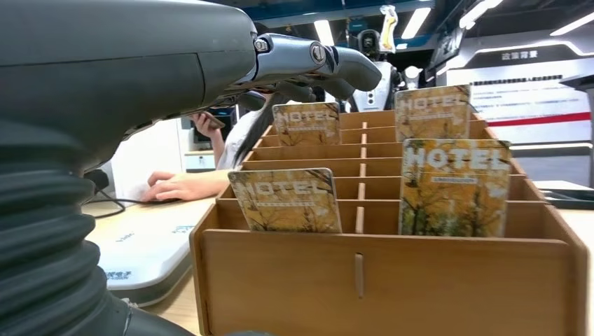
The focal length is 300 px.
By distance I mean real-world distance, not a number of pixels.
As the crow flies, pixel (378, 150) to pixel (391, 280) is 11 cm.
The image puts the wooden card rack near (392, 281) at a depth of 16 cm.
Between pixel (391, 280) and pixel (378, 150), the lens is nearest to pixel (391, 280).
